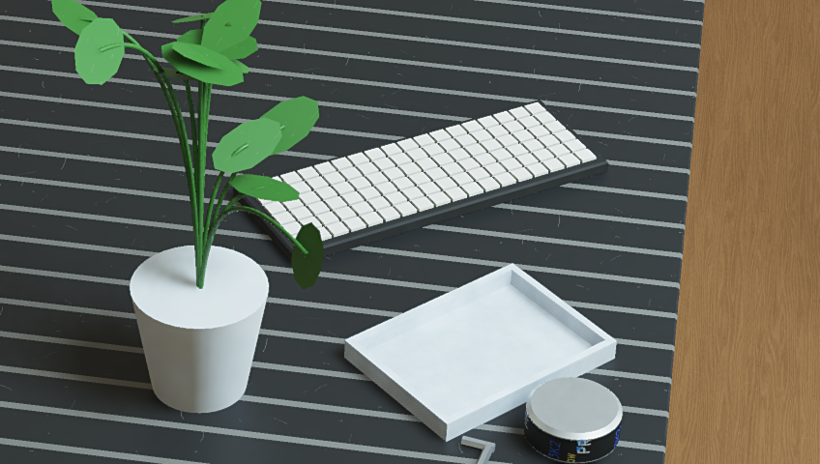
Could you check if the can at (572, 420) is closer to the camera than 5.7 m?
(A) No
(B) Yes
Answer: (B) Yes
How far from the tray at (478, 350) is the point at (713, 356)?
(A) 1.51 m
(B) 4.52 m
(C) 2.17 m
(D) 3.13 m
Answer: (A) 1.51 m
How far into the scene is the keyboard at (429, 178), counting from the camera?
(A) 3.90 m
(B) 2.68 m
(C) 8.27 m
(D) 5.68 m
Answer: (B) 2.68 m
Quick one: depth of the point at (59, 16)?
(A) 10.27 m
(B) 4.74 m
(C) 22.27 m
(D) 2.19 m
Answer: (D) 2.19 m
